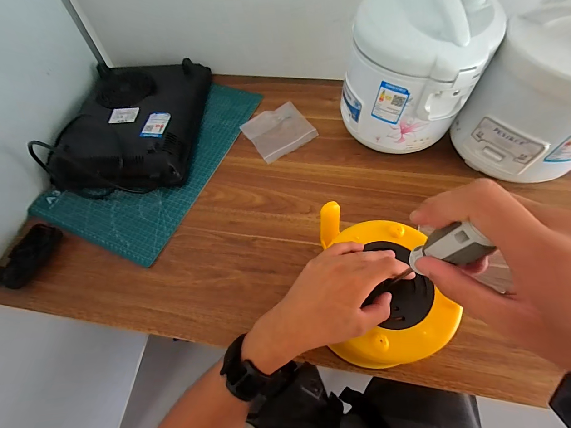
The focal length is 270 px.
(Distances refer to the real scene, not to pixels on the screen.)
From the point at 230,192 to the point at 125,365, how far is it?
0.95 metres

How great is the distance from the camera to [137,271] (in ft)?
1.47

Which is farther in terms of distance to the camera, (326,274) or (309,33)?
(309,33)

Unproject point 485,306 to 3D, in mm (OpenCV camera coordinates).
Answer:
(113, 52, 152)

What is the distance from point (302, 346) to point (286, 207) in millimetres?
277

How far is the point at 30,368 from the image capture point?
706 millimetres

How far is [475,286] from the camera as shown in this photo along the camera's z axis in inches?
6.21

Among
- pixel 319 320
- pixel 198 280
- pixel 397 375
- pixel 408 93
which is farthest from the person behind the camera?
pixel 198 280

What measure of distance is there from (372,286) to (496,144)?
1.143ft

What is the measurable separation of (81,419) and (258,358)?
1069mm

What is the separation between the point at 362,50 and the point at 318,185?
0.732 ft

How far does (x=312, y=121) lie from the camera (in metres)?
0.57

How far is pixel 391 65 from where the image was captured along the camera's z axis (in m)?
0.38

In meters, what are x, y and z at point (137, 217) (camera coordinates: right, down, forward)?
(-0.274, 0.006, 0.499)

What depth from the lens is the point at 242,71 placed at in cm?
69.2

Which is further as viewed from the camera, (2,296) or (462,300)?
(2,296)

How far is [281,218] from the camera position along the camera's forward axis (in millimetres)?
479

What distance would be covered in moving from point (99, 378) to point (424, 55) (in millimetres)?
1288

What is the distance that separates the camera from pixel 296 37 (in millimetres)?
678

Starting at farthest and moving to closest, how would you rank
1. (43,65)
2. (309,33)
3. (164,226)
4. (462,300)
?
(309,33), (43,65), (164,226), (462,300)

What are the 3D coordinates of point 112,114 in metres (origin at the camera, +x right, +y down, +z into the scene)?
(-0.359, -0.208, 0.558)

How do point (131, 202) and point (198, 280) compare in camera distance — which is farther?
point (131, 202)

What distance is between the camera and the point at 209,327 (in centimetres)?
40.3
